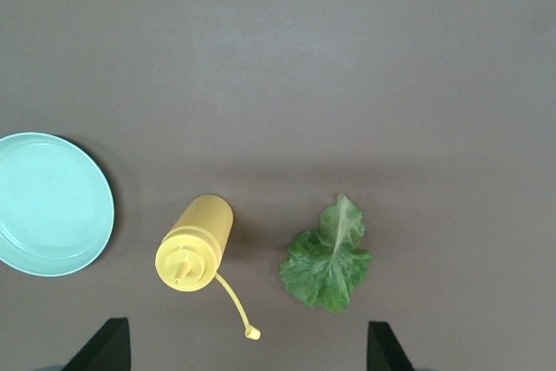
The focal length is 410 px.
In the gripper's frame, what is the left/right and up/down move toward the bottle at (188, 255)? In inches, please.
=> 2.9 inches to the left, 1.4 inches down
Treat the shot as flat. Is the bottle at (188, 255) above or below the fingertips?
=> above
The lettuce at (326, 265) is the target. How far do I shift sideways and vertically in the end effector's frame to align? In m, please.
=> 0.079 metres to the right, 0.098 metres down
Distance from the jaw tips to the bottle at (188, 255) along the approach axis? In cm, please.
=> ~22.6 centimetres
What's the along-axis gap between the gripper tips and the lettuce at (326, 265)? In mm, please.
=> ~386 millimetres
